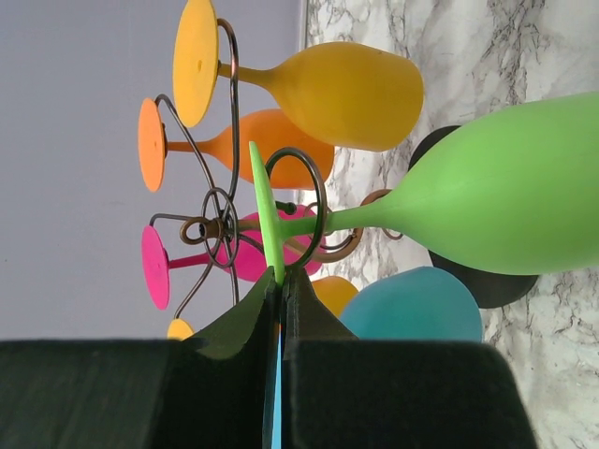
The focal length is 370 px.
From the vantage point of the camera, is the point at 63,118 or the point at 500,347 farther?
the point at 63,118

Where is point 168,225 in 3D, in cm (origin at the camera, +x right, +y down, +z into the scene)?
(-22.8, -0.6, 62.4)

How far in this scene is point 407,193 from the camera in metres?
0.153

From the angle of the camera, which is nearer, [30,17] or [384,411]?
[384,411]

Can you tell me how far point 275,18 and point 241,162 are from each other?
0.467 meters

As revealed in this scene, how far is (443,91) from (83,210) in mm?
532

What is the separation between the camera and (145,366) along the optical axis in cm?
3.2

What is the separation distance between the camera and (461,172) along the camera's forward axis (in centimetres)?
14.2

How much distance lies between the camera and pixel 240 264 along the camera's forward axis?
331mm

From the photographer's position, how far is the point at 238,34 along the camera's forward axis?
636mm

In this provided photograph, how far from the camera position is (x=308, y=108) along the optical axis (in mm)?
256

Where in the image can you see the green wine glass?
[504, 187]

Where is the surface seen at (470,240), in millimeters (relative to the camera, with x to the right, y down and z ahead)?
(67, 5, 147)

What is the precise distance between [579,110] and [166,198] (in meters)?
0.584

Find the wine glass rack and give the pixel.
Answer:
[222,227]

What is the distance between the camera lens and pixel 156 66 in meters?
0.571

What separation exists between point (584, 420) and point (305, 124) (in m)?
0.394

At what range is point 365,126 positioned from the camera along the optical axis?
0.895 feet

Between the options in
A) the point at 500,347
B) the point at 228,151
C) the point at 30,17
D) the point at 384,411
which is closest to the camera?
the point at 384,411
